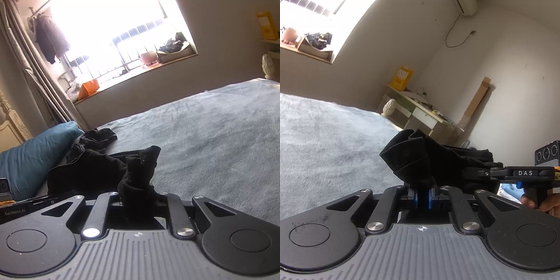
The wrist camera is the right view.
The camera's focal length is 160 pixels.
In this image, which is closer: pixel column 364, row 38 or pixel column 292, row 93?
Pixel column 292, row 93
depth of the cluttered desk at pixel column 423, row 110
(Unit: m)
1.50 meters
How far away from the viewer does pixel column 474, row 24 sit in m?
1.67 meters
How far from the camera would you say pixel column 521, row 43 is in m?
1.41 meters
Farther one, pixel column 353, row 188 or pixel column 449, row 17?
Pixel column 449, row 17
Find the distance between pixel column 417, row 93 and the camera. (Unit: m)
1.91 meters
